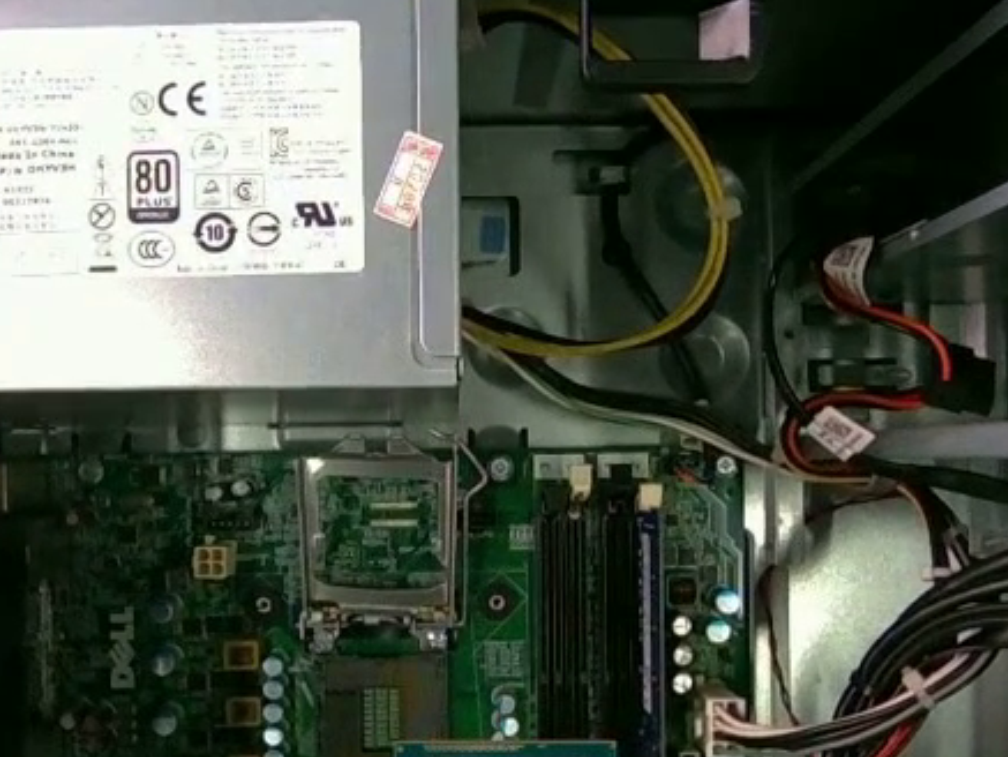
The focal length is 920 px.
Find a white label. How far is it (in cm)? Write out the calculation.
Location: (144, 153)
Edge pixels: (130, 28), (136, 275)
Size in pixels = √((136 − 130)² + (275 − 28)²) = 247 px
Physical size ≈ 4.2 cm
Distance = focal length × physical size ÷ size in pixels = 920 × 4.2 ÷ 247 = 15.6 cm
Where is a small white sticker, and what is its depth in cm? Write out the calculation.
Location: (416, 160)
Edge pixels: (392, 222), (425, 136)
Size in pixels = √((425 − 392)² + (222 − 136)²) = 92 px
Physical size ≈ 1.6 cm
Distance = focal length × physical size ÷ size in pixels = 920 × 1.6 ÷ 92 = 16.0 cm
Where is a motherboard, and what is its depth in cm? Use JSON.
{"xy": [273, 633], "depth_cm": 29.4}
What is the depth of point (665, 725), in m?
0.277
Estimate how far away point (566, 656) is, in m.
0.289
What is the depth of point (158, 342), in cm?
15.3
